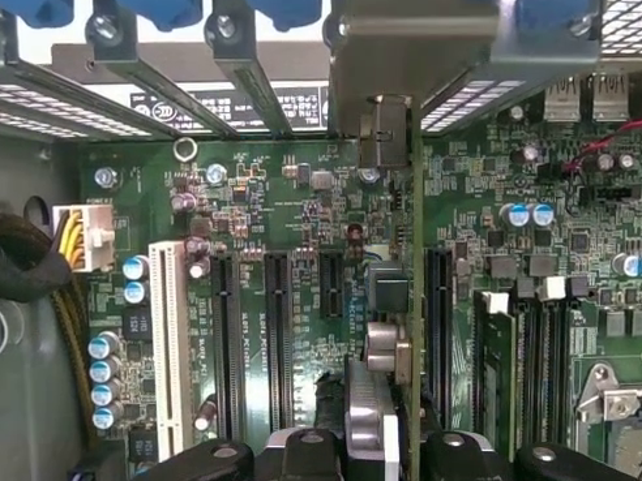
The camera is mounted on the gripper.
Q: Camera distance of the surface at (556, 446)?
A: ~10.0 cm
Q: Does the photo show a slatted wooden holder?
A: no
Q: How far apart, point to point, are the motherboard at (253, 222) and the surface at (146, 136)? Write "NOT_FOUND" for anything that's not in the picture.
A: ~4.9 cm
